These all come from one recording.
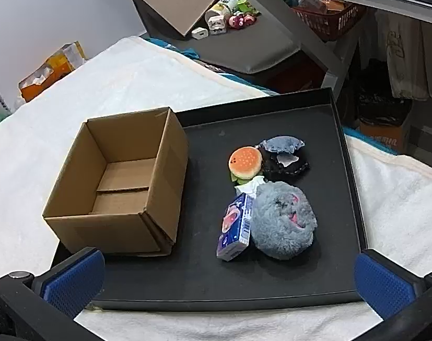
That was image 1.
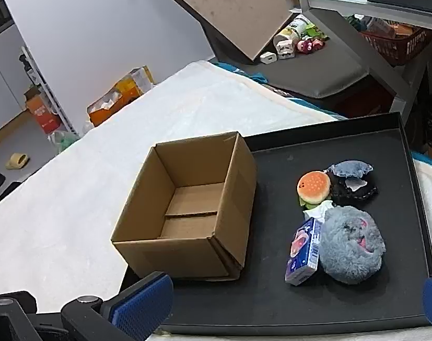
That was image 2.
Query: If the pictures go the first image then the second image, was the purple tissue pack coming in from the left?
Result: yes
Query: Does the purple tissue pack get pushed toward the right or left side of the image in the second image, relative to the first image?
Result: right
